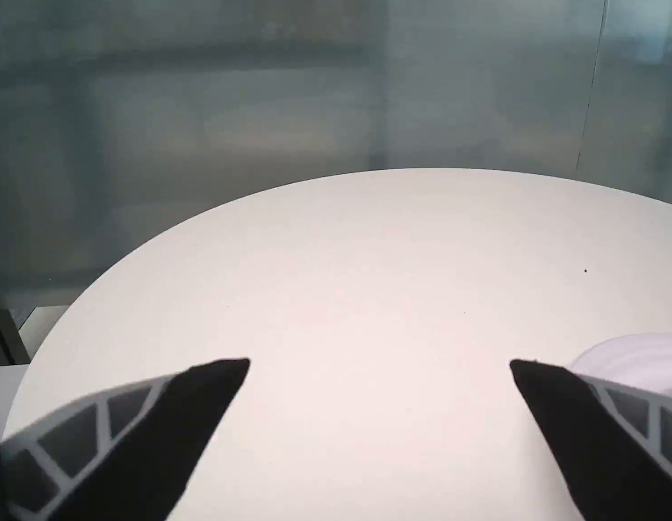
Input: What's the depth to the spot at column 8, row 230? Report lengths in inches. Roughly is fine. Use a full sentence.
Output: The spot at column 8, row 230 has a depth from the camera of 34 inches.
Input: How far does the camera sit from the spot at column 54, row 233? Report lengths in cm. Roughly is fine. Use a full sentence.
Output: The estimated depth of the spot at column 54, row 233 from the camera is 88 centimeters.
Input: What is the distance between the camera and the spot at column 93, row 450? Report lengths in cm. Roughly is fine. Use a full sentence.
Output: Looking through the camera, the spot at column 93, row 450 is about 8 centimeters away.
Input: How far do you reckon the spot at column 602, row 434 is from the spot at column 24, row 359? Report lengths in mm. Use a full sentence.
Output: The actual distance between the spot at column 602, row 434 and the spot at column 24, row 359 is close to 1282 millimeters.
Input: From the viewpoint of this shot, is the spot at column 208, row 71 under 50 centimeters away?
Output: no
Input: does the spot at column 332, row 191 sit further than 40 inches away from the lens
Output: no
